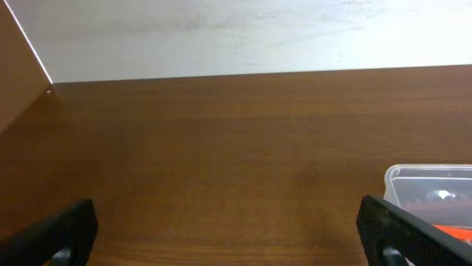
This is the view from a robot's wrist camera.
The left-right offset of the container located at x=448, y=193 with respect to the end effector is 0.235 m right.
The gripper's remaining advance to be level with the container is 0.154 m.
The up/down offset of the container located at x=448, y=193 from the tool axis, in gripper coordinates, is 0.134 m down.
